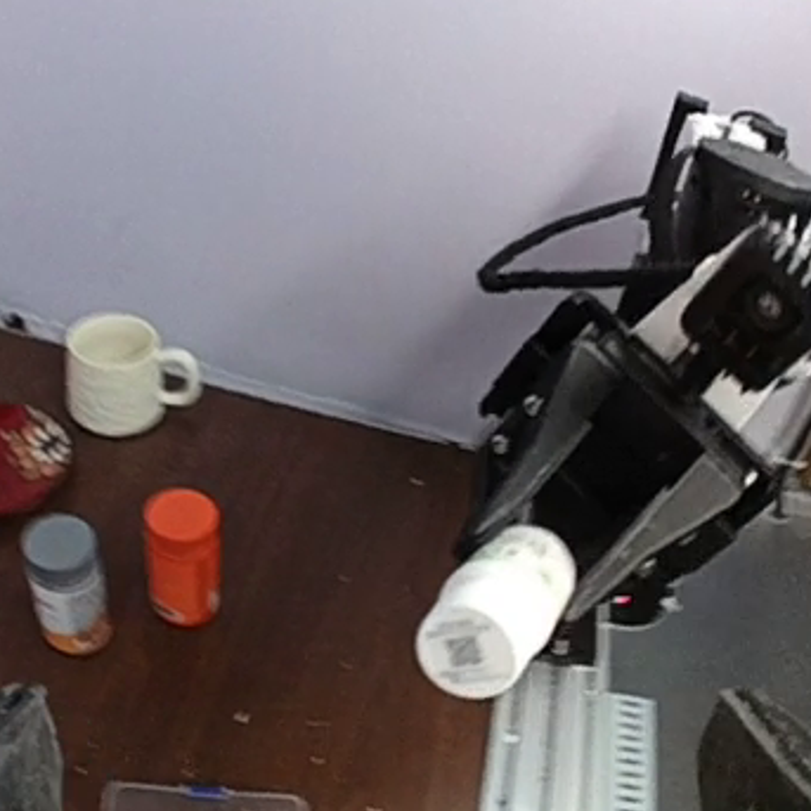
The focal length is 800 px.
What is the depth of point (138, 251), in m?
0.866
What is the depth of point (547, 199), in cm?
73.0
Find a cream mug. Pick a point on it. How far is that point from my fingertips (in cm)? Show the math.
Where the fingertips would meet: pixel (382, 745), depth ≈ 9.3 cm
Cream mug: pixel (119, 358), depth ≈ 78.6 cm
Forward = object depth - fingertip depth = 78.6 - 9.3 = 69.3 cm
Right of the fingertips ≈ -26.1 cm
Down from the fingertips ≈ -2.7 cm
Straight-line distance = sqrt(forward^2 + right^2 + down^2) = sqrt(69.3^2 + (-26.1)^2 + (-2.7)^2) = 74.1 cm
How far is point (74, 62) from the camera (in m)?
0.766
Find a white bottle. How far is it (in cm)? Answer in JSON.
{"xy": [497, 611], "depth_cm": 17.0}
